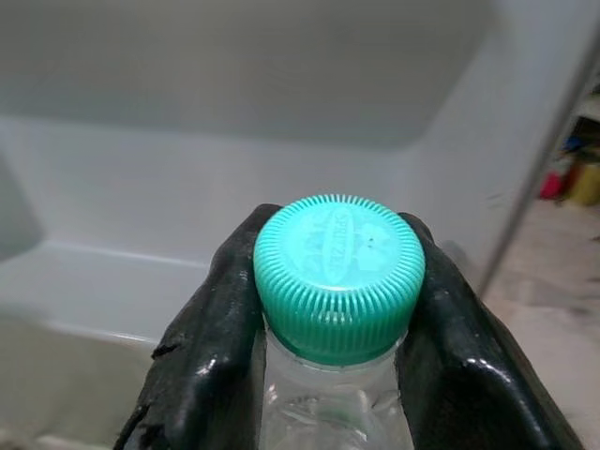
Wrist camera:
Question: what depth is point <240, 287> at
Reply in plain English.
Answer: Maybe 65mm.

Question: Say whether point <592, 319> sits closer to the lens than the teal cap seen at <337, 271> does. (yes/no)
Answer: no

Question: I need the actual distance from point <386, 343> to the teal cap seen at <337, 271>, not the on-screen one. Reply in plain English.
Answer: About 16mm, straight-line.

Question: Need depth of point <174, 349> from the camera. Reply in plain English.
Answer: The depth is 59mm.

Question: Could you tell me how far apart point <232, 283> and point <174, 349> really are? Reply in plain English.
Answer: I get 14mm.

